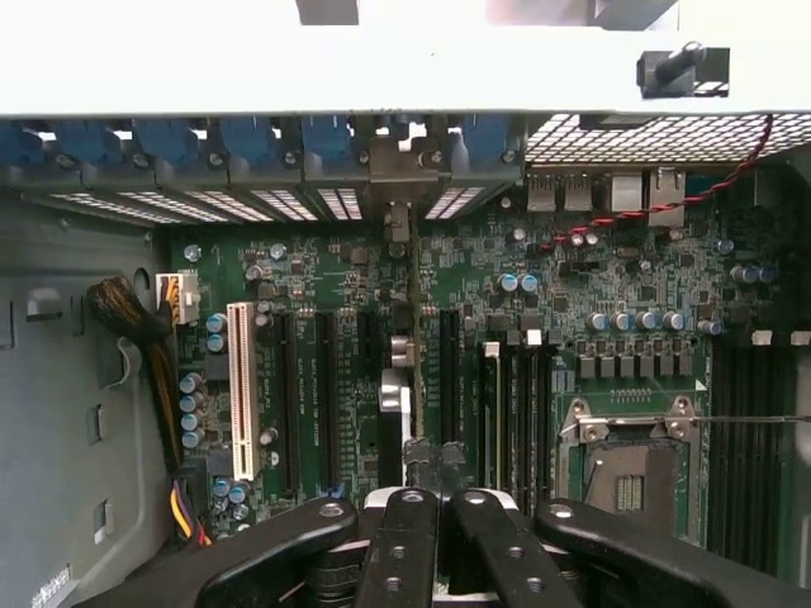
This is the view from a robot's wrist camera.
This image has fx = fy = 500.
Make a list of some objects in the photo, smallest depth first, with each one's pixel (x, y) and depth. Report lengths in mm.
1. blue plastic clip: [91, 142], 124 mm
2. blue plastic clip: [172, 141], 126 mm
3. blue plastic clip: [254, 139], 127 mm
4. blue plastic clip: [328, 138], 127 mm
5. black cable bundle: [114, 302], 178 mm
6. white expansion slot: [240, 316], 234 mm
7. blue silver capacitor: [216, 342], 241 mm
8. blue silver capacitor: [216, 323], 241 mm
9. blue silver capacitor: [190, 383], 242 mm
10. blue silver capacitor: [190, 440], 244 mm
11. blue silver capacitor: [508, 283], 245 mm
12. blue silver capacitor: [221, 488], 245 mm
13. blue silver capacitor: [529, 284], 247 mm
14. black memory slot: [326, 323], 248 mm
15. black memory slot: [287, 379], 249 mm
16. black memory slot: [449, 345], 249 mm
17. blue silver capacitor: [620, 322], 251 mm
18. blue silver capacitor: [767, 274], 252 mm
19. green motherboard: [581, 367], 253 mm

